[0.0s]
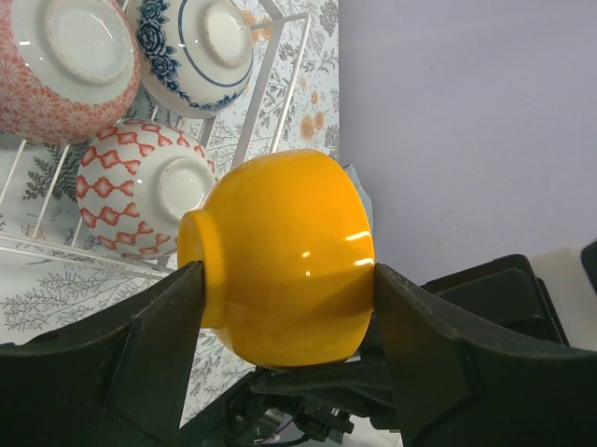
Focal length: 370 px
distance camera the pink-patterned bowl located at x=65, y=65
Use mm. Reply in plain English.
200 mm, roughly.

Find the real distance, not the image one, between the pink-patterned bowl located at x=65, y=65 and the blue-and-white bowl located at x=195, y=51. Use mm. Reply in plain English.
Best guess: 104 mm.

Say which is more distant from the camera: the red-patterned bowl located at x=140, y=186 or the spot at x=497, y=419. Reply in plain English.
The red-patterned bowl located at x=140, y=186 is the farther one.

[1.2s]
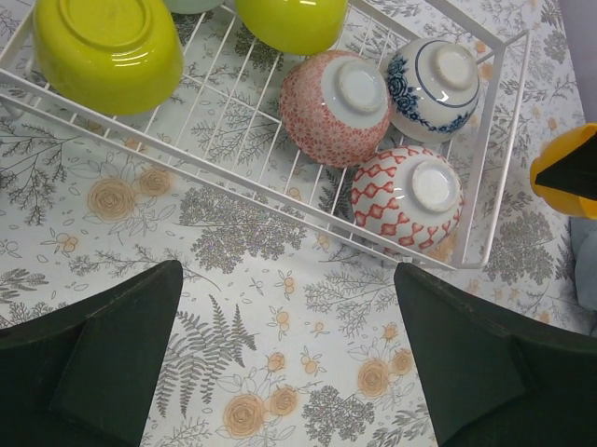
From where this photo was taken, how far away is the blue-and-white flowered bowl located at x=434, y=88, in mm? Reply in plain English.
About 359 mm from the camera.

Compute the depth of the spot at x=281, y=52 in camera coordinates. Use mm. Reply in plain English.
I'd estimate 406 mm.

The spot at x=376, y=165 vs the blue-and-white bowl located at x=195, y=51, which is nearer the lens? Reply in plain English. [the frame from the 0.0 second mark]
The blue-and-white bowl located at x=195, y=51 is closest.

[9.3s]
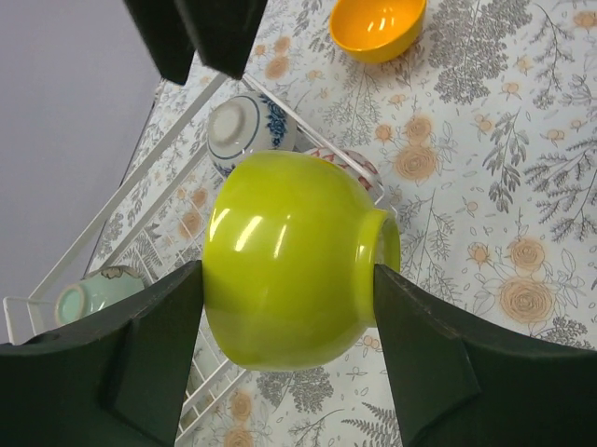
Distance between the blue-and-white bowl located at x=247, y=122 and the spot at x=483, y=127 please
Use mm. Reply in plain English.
They're about 246 mm apart.

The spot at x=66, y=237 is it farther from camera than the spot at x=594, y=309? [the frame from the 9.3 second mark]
yes

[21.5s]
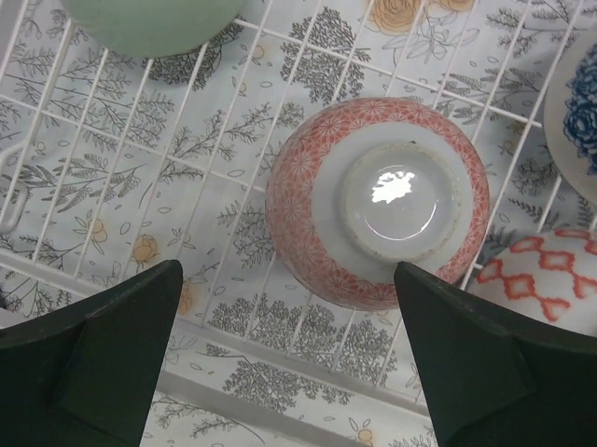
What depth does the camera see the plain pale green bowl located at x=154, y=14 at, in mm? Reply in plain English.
Somewhere near 176 mm.

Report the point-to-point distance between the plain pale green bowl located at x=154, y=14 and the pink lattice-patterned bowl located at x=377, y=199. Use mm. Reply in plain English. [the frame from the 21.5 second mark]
Roughly 141 mm in a straight line.

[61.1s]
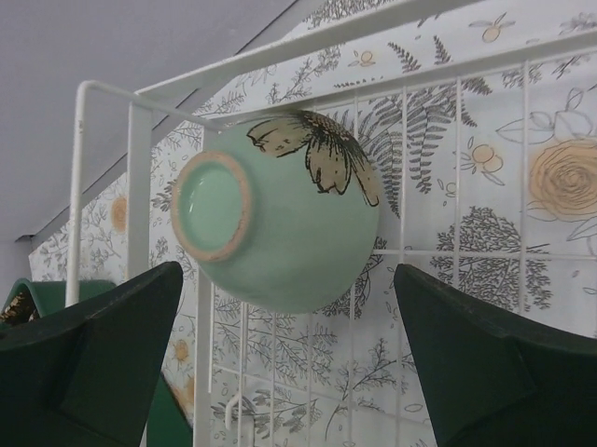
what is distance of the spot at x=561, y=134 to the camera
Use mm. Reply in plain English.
Somewhere near 183 mm.

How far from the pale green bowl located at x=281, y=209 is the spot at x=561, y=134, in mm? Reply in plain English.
Just about 148 mm.

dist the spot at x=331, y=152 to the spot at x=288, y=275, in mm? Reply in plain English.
About 62 mm apart.

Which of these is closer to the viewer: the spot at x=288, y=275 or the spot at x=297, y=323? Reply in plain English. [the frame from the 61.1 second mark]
The spot at x=288, y=275.

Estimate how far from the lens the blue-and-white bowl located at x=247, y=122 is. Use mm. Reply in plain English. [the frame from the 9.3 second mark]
That's 388 mm.

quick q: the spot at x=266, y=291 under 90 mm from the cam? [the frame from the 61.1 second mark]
no

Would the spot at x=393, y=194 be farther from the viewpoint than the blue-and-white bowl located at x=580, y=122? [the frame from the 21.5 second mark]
no

